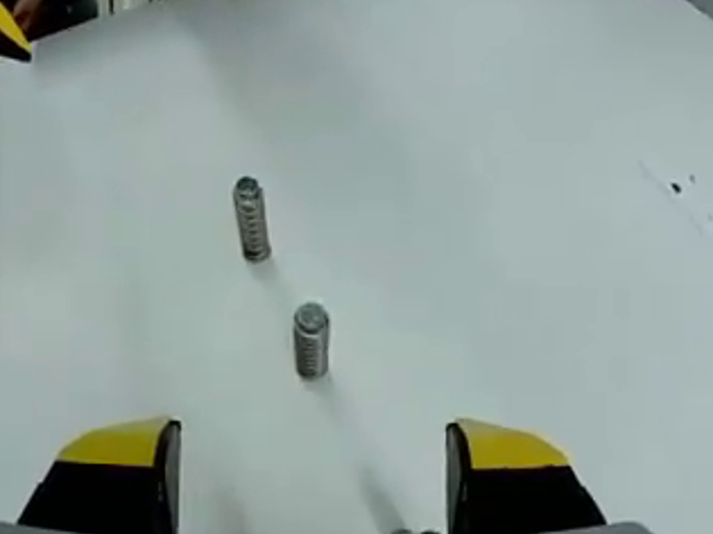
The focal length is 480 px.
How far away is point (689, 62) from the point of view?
1.675 feet

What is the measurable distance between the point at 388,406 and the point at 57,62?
1.492 feet

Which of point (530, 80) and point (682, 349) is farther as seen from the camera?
point (530, 80)

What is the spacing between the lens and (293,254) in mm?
284

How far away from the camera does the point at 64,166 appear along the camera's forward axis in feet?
1.02

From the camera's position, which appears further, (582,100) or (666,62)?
(666,62)

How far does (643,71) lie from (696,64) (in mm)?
154

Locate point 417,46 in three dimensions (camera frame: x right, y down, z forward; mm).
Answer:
(64, -214, 432)

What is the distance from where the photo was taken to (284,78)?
0.39 m

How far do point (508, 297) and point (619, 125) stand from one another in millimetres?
245

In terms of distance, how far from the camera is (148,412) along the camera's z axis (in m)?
0.22

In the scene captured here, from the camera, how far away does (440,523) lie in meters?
0.20

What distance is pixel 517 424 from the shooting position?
0.23 m

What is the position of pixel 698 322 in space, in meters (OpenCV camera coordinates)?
(0.244, 0.045, 0.277)

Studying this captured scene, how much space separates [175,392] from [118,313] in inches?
2.41

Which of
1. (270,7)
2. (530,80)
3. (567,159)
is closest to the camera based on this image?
(567,159)

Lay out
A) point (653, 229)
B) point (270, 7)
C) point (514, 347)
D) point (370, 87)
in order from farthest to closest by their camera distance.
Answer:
point (270, 7)
point (370, 87)
point (653, 229)
point (514, 347)

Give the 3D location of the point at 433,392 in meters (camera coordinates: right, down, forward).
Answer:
(0.041, 0.066, 0.243)

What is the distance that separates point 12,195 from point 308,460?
28.6cm

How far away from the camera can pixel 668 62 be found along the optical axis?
1.626ft

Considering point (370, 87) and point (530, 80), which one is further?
point (530, 80)

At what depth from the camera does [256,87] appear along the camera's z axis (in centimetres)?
37.5

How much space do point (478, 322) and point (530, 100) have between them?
23.8 centimetres
